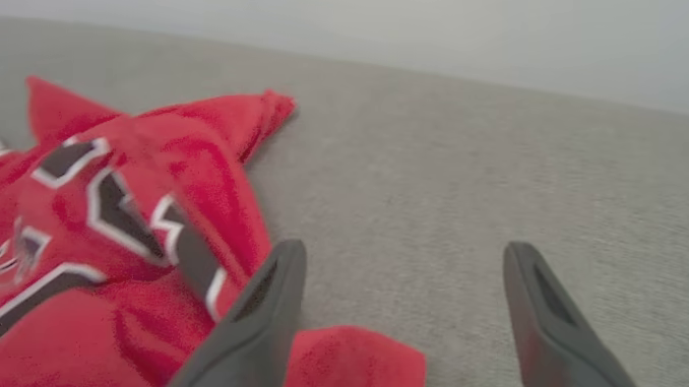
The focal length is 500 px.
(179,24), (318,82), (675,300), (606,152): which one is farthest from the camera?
(179,24)

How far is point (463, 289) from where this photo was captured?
0.230m

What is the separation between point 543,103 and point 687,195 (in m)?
0.122

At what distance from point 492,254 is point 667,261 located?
3.32 inches

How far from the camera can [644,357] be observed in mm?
196

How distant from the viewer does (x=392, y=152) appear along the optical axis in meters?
0.309

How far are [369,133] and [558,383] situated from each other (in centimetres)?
26.0

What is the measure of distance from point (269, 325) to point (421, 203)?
0.639 feet

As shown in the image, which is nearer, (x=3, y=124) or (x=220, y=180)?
(x=220, y=180)

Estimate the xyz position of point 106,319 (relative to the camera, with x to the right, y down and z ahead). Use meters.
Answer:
(-0.073, 0.038, 0.163)

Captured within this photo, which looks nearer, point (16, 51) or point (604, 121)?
point (604, 121)

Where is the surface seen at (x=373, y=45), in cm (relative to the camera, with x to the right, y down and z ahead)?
(3.3, -17.3, 57.5)

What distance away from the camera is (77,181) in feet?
0.625

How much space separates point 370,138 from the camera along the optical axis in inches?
12.74

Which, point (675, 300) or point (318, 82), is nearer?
point (675, 300)

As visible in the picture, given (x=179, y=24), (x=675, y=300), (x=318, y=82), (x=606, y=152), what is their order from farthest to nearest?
1. (x=179, y=24)
2. (x=318, y=82)
3. (x=606, y=152)
4. (x=675, y=300)

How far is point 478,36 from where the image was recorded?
1.711ft

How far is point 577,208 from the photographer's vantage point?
26.0 cm

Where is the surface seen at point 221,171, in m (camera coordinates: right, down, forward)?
(-0.060, -0.011, 0.252)

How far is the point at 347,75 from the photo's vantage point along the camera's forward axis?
1.303 feet

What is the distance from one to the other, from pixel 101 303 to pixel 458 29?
1.515 ft

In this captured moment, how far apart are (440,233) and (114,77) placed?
1.026ft

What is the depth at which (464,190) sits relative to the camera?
27.9cm
